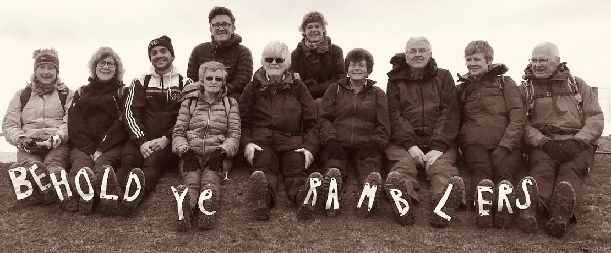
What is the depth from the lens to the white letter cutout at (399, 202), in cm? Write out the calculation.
Edge pixels: (392, 188), (404, 215)
Real span across the line of sight ≈ 23.8 cm
Span in pixels = √((404 - 392)² + (215 - 188)²) = 30 px
Focal length ≈ 470 px
Distance = focal length × real span / span in pixels = 470 × 23.8 / 30 = 372.9 cm
